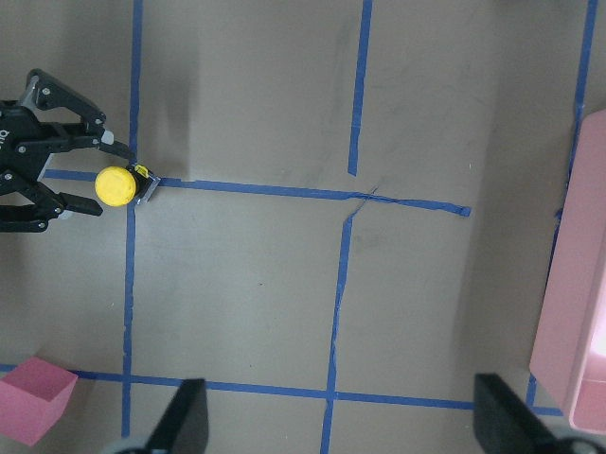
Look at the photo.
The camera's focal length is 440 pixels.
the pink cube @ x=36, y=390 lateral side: left
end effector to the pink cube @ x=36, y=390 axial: 29.3 centimetres
